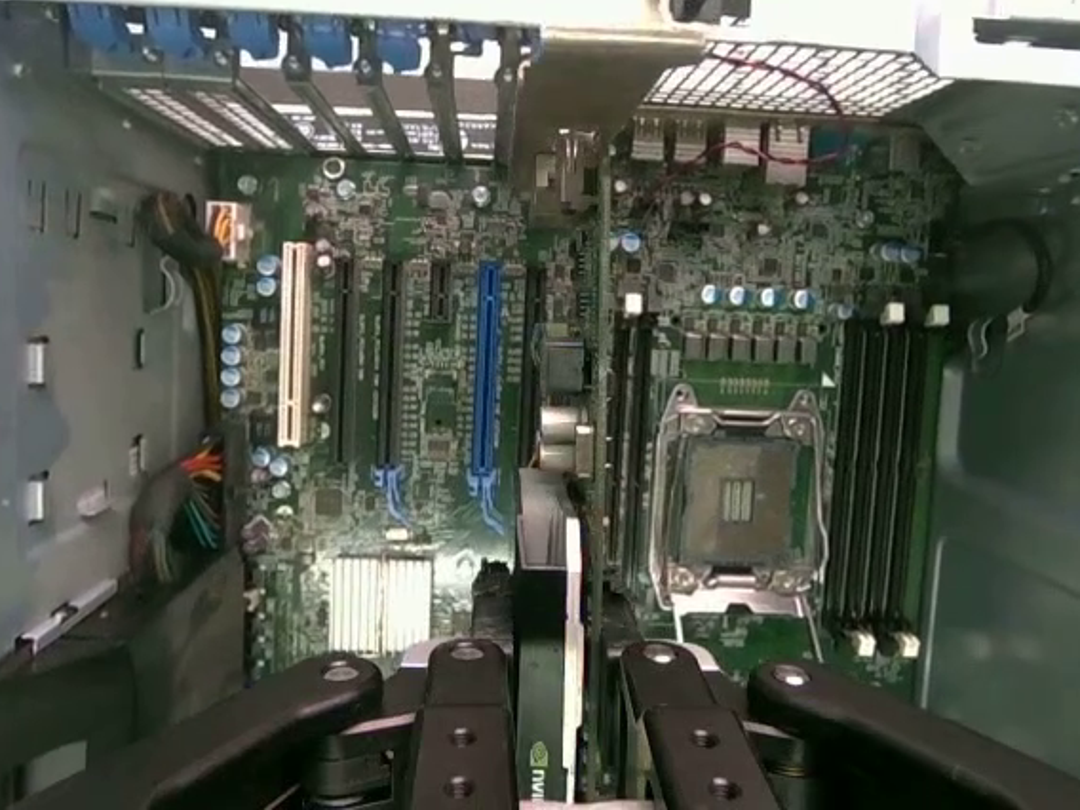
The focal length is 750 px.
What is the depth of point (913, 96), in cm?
25.7
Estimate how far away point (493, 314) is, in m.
0.321
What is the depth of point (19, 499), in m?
0.201
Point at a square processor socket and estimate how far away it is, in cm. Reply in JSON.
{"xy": [736, 516], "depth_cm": 33.7}
